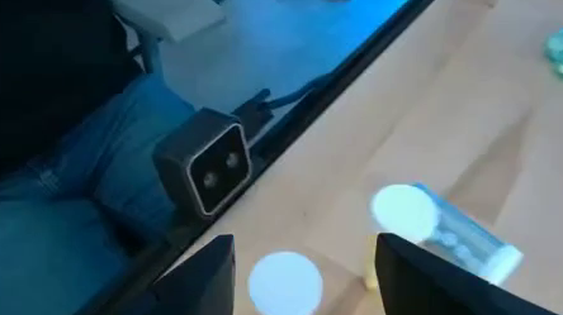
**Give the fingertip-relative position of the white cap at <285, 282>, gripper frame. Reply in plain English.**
For the tool tip to get to the white cap at <285, 282>, move it 0.6 centimeters to the left, 3.2 centimeters down and 3.2 centimeters forward.

